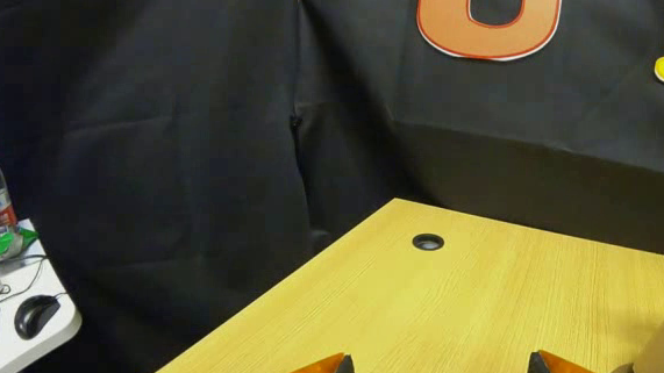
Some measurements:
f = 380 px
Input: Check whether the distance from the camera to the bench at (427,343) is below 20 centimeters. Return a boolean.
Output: False
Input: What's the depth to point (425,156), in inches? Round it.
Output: 27 inches
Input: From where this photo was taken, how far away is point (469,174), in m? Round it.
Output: 0.64 meters
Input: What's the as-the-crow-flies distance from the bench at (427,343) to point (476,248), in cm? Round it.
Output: 24 centimeters
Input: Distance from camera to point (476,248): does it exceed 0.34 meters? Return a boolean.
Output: True
